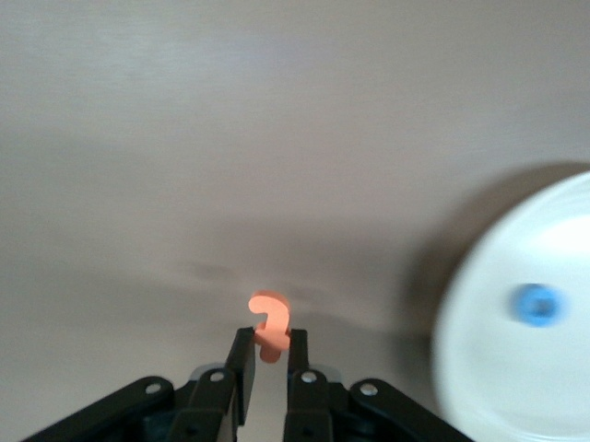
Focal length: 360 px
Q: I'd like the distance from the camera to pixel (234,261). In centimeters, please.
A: Around 20.0 cm.
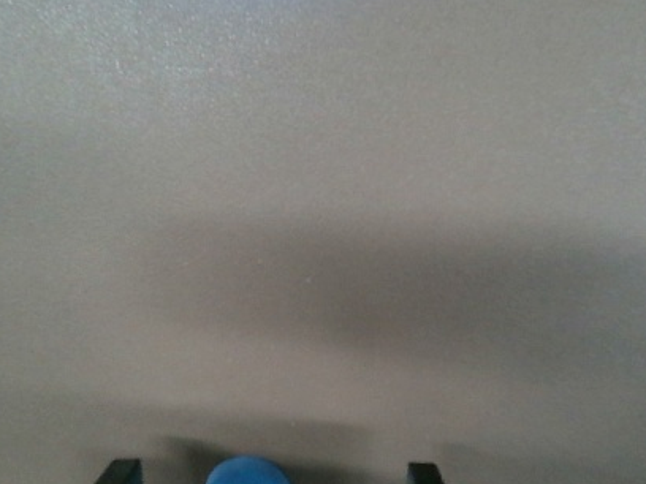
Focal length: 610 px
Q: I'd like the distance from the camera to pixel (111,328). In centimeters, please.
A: Around 16.7 cm.
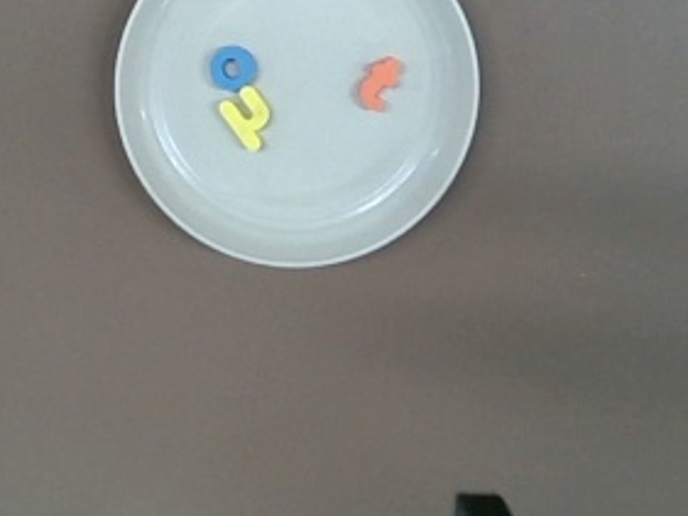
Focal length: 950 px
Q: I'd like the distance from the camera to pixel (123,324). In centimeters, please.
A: Around 57.8 cm.
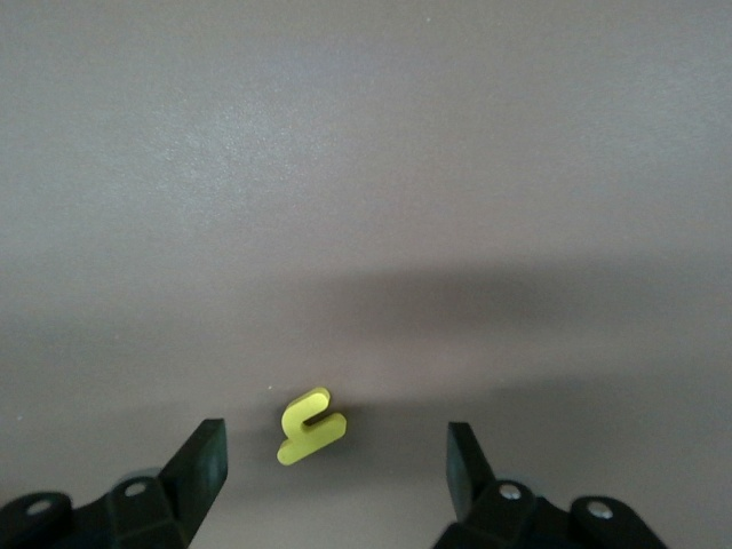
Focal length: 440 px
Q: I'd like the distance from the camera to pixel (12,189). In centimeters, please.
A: Around 19.4 cm.
